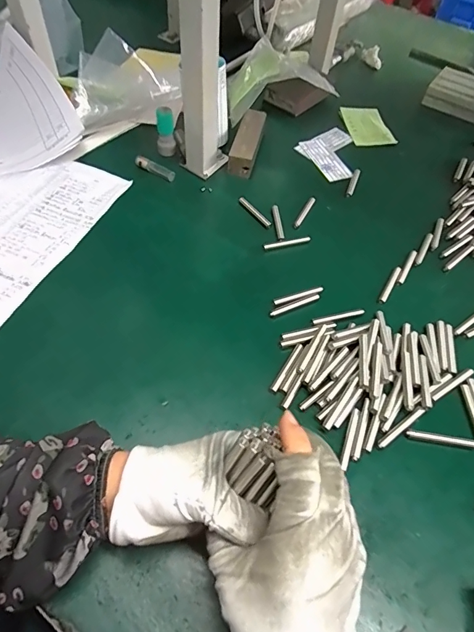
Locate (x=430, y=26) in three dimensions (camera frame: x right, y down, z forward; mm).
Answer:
(421, -629, 896)

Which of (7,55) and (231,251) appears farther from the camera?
(7,55)

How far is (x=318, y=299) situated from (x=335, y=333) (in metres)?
0.055

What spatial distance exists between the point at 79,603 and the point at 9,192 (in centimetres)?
45.2

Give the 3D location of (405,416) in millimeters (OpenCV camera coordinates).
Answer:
(149, 89, 364)

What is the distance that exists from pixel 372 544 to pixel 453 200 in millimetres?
455

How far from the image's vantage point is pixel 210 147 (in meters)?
0.539

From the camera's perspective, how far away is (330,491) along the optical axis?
0.767 ft

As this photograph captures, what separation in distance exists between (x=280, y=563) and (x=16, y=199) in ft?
1.612

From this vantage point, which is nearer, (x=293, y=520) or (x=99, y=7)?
(x=293, y=520)

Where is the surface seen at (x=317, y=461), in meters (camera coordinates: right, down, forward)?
(0.045, 0.082, 0.232)

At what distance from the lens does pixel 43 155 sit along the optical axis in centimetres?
53.8

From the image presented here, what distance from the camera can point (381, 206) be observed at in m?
0.538

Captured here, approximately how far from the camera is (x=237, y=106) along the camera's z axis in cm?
63.2

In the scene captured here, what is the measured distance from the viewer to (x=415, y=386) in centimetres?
37.7

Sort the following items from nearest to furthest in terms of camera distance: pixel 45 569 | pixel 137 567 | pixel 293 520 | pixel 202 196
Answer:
1. pixel 293 520
2. pixel 45 569
3. pixel 137 567
4. pixel 202 196

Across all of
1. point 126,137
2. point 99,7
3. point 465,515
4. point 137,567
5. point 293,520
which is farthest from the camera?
point 99,7

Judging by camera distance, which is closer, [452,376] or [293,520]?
[293,520]

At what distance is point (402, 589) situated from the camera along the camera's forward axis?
29.2cm

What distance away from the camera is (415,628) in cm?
27.8

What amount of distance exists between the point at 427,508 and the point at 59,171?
1.814ft

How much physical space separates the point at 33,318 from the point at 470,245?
1.662 feet

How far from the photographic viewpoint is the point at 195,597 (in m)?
0.280
